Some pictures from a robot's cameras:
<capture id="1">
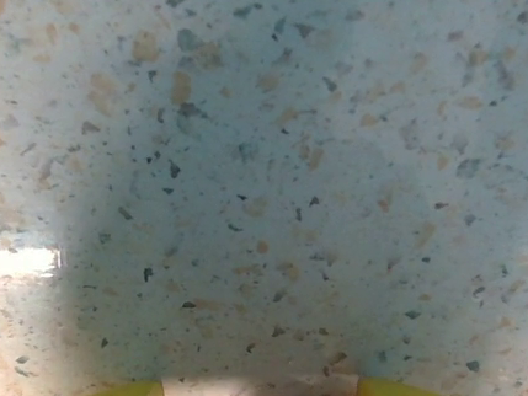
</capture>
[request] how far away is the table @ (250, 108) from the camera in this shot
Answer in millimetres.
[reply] Estimated at 69 mm.
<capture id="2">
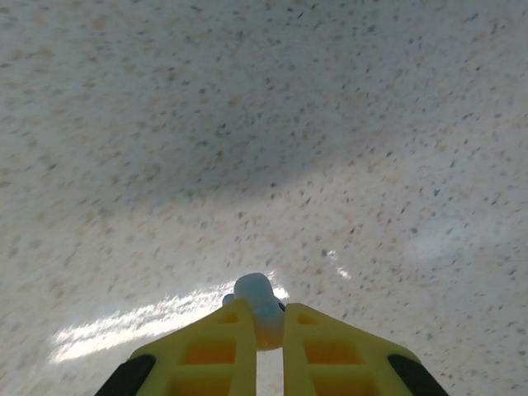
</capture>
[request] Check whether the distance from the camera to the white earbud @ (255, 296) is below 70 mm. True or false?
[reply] false
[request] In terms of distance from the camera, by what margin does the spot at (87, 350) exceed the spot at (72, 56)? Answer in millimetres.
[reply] 23 mm, approximately.
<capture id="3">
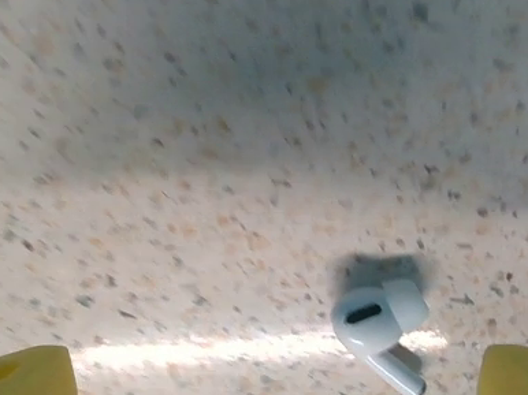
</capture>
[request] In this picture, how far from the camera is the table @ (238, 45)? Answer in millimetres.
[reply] I'd estimate 120 mm.
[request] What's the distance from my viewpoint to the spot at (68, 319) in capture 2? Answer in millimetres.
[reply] It's 150 mm away.
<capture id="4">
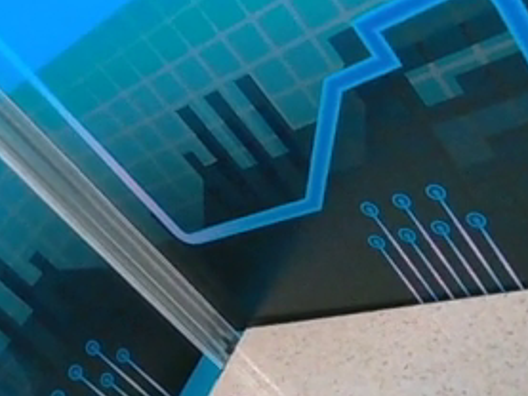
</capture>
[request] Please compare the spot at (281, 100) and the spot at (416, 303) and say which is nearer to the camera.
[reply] The spot at (281, 100) is in front.
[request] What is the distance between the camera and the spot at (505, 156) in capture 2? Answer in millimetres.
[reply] Looks like 171 mm.
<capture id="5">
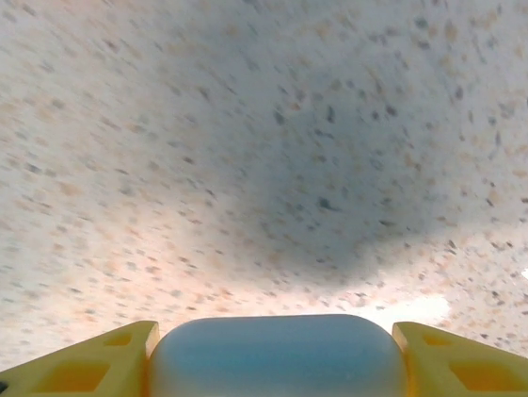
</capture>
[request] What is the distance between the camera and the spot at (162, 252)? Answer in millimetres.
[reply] It's about 139 mm away.
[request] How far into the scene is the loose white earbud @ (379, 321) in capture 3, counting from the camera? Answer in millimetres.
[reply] That's 119 mm.
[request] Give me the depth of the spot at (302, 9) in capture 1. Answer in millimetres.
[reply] Depth: 65 mm.
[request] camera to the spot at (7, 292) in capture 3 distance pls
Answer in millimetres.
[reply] Roughly 147 mm from the viewpoint.
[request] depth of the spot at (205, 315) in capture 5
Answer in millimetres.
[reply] I'd estimate 142 mm.
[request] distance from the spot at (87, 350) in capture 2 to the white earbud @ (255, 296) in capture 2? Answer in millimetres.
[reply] 113 mm or so.
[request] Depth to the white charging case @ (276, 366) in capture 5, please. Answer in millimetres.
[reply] Close to 70 mm.
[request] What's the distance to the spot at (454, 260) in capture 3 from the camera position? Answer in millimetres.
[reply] It's 127 mm away.
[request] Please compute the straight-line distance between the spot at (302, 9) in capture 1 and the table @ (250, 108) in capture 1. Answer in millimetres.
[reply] About 15 mm apart.
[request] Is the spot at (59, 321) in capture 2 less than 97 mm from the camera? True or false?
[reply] false
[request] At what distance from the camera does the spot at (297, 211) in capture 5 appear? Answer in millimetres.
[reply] Looks like 123 mm.
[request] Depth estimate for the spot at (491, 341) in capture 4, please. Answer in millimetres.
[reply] I'd say 656 mm.
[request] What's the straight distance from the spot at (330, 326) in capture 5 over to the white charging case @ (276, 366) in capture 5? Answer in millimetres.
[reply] My estimate is 14 mm.
